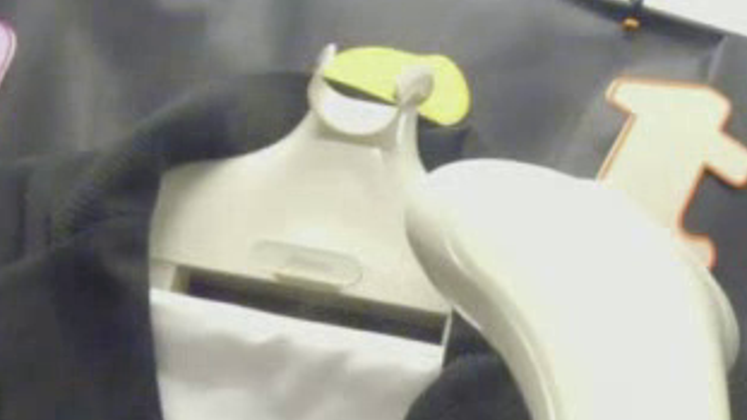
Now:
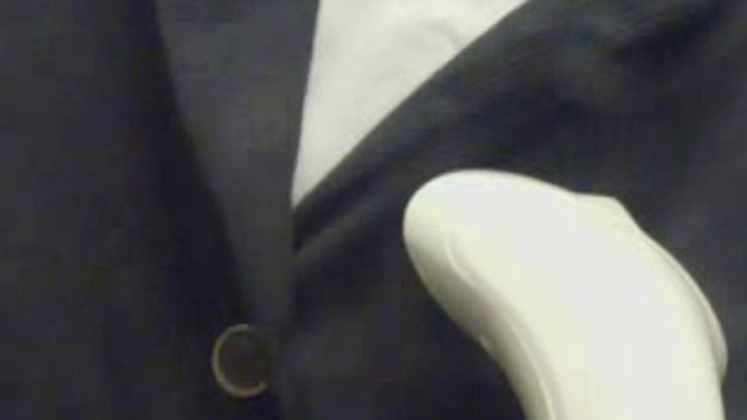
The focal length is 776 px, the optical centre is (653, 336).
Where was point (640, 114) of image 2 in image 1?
out of view
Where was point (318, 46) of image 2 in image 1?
out of view
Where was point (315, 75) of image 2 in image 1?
out of view
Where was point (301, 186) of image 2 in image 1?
out of view
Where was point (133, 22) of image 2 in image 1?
out of view
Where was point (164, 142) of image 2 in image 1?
out of view
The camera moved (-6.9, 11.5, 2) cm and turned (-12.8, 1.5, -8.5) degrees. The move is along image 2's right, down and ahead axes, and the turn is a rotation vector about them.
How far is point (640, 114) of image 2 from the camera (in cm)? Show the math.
Same point in image 1: out of view, so can't triangulate
Depth ≈ 23.8 cm
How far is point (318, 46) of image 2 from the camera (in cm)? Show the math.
Same point in image 1: out of view, so can't triangulate
Depth ≈ 20.9 cm
